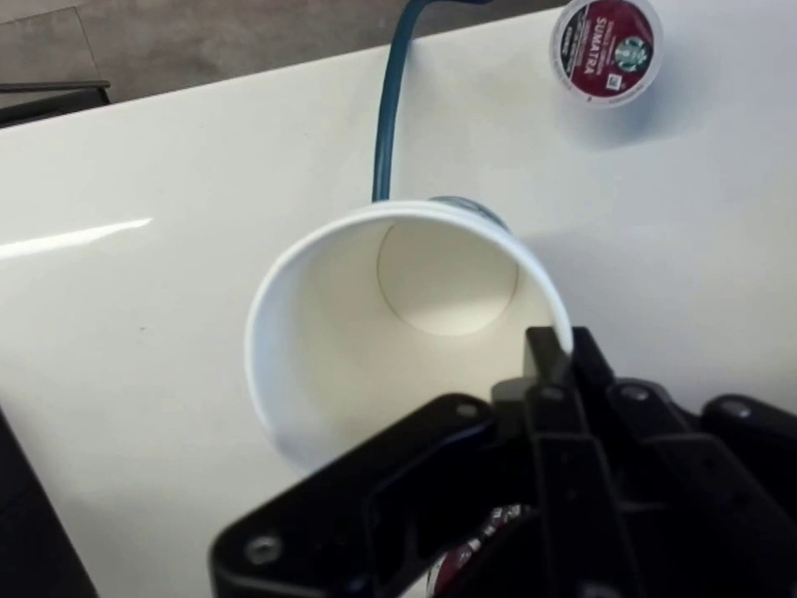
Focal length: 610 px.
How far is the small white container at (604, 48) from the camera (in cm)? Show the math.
Physical span: about 4.8 cm
Edge pixels: (550, 53), (661, 53)
Span in the image = 661 - 550 = 111 px
Distance from the camera = focal length * physical span / span in the image = 610 * 4.8 / 111 = 26.4 cm
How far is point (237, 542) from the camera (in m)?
0.09
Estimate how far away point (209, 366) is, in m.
0.39
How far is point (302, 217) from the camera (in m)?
0.35
